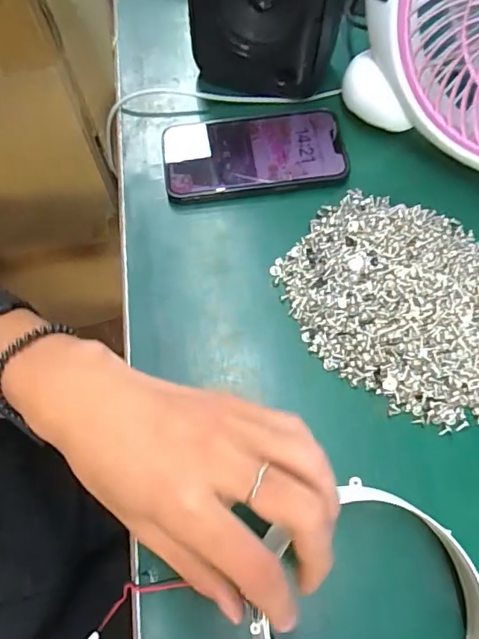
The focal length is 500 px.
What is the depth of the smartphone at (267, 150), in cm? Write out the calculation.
Opposite edges: (164, 165), (344, 145)
Real size across the view ≈ 15.1 cm
Size in the image = √((344 - 164)² + (165 - 145)²) = 181 px
Depth = focal length · real size / size in the image = 500 · 15.1 / 181 = 41.7 cm
